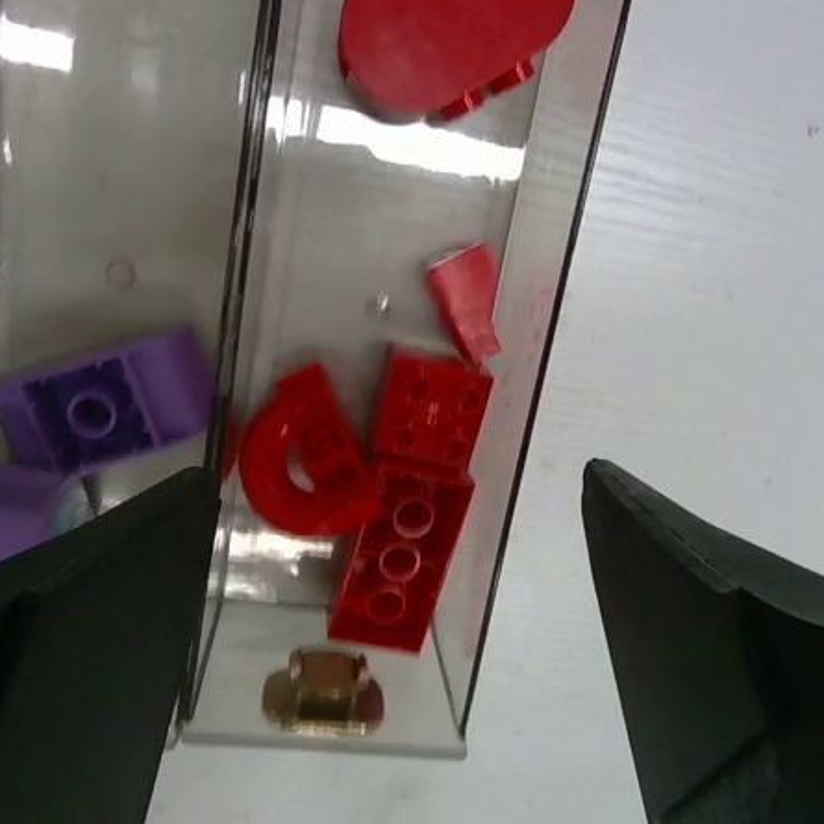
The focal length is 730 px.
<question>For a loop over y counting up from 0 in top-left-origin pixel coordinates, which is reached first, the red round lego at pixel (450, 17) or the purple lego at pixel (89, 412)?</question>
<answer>the red round lego</answer>
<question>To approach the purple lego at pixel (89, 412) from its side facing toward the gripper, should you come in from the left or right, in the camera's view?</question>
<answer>right</answer>
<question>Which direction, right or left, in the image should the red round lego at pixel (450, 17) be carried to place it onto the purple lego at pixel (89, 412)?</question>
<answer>left</answer>
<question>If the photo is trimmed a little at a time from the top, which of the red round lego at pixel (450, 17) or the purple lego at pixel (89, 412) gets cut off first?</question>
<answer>the red round lego</answer>
